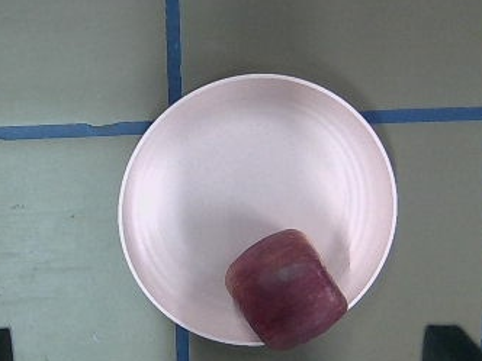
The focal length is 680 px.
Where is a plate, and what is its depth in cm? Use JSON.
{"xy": [257, 155], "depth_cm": 49.1}
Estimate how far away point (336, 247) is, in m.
0.503
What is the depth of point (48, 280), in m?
0.508
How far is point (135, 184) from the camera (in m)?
0.481
